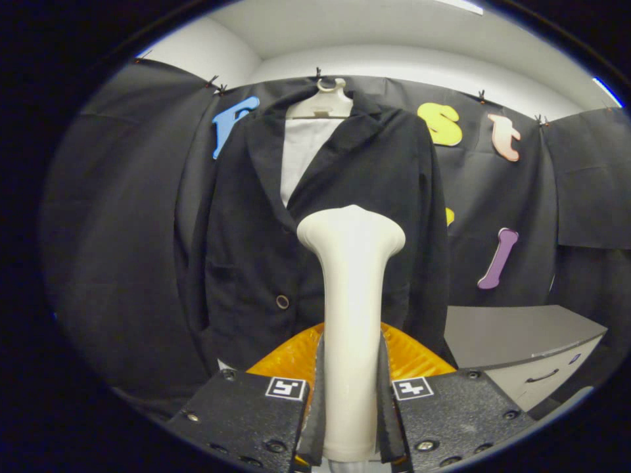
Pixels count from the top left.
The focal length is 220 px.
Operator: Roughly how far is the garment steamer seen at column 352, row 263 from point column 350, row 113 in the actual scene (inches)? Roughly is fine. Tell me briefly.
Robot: ~14 in
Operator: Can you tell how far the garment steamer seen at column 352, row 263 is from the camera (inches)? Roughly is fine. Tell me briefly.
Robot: Maybe 5 in.
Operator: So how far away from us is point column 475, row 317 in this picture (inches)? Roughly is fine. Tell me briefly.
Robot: 14 in from the camera.
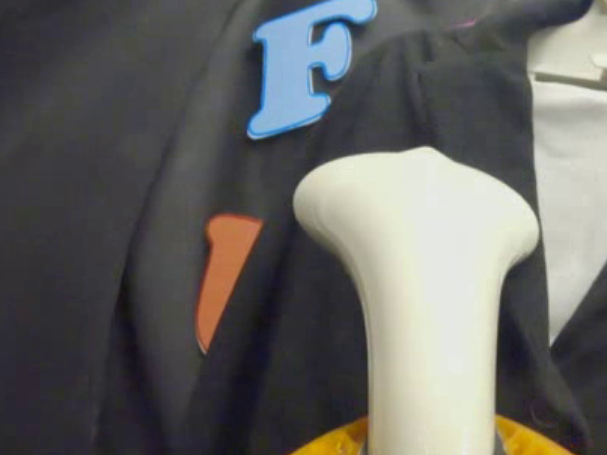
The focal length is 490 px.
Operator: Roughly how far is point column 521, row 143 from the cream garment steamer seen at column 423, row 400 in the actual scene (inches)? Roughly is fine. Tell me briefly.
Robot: ~8 in
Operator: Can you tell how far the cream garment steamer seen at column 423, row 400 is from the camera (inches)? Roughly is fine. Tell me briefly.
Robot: Maybe 4 in.
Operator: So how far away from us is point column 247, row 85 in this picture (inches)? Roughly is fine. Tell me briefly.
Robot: 39 in from the camera.
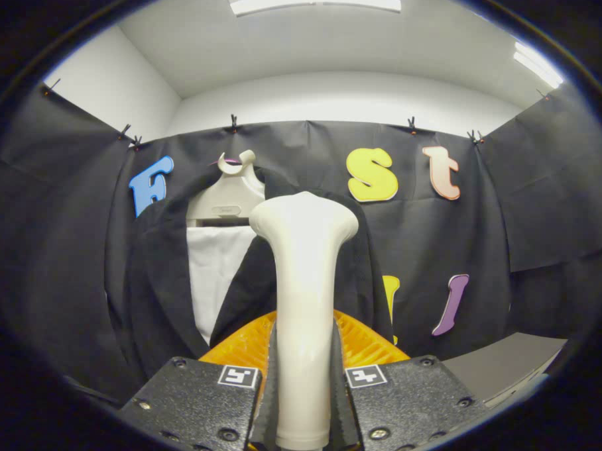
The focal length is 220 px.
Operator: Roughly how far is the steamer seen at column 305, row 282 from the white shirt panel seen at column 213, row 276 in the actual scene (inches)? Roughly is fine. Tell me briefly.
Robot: ~8 in
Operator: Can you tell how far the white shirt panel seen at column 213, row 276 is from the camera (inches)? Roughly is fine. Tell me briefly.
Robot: Maybe 10 in.
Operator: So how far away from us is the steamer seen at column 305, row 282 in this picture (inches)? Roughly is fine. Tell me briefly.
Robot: 5 in from the camera.
